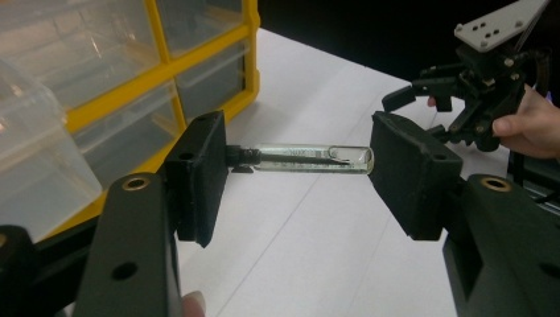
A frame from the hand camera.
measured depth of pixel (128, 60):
9.7 inches
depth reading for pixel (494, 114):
11.4 inches
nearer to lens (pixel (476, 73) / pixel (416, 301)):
Pixel (416, 301)
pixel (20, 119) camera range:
4.7 inches
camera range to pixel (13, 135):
4.8 inches
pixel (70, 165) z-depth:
6.2 inches
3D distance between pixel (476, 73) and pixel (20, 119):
14.7 inches
